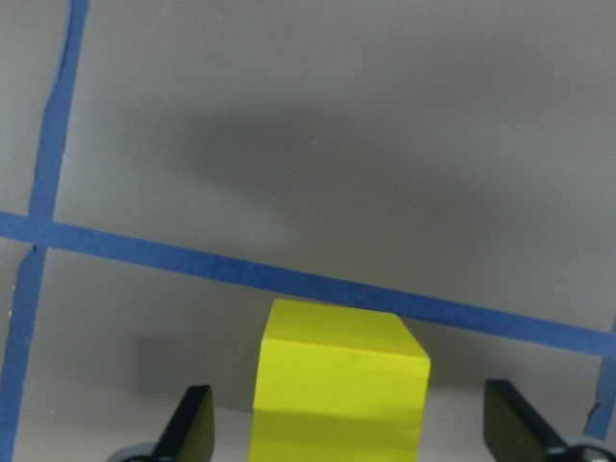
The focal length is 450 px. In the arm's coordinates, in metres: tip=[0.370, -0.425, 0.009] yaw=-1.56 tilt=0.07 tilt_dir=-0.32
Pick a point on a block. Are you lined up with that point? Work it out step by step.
Block: at (343, 374)
Where the gripper would land: (345, 392)
Error right in the image ≈ -0.004 m
Error up in the image ≈ 0.019 m
Image right, in the arm's axes = (cos(yaw), sin(yaw)) = (cos(-1.56), sin(-1.56)) = (0.011, -1.000)
Image up, in the arm's axes = (-sin(yaw), cos(yaw)) = (1.000, 0.011)
Move = error right * image right + error up * image up = -0.004 * (0.011, -1.000) + 0.019 * (1.000, 0.011) = (0.019, 0.004) m
New position = tip + move = (0.370, -0.425) + (0.019, 0.004) = (0.389, -0.421) m
Distance to move = sqrt(0.019^2 + 0.004^2) = 0.019 m
Lined up (within 0.02 m)? 0.019 < 0.02, so yes
